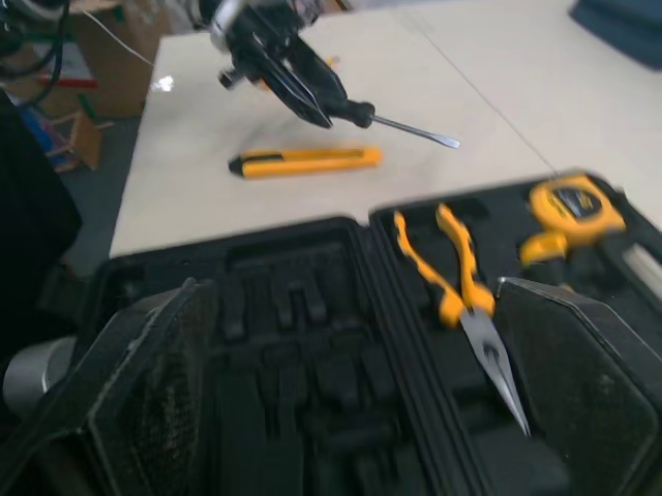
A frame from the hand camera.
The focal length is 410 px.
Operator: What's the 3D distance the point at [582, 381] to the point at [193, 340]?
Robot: around 0.071 metres
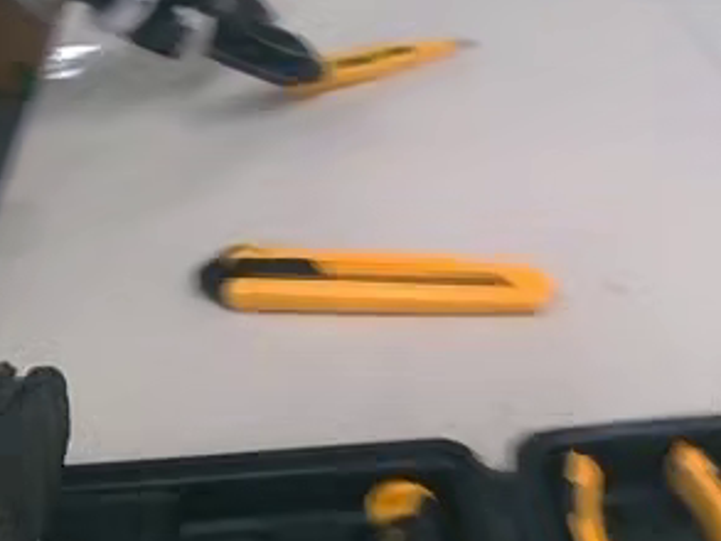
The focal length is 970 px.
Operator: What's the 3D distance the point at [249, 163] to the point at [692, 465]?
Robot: around 0.258 metres
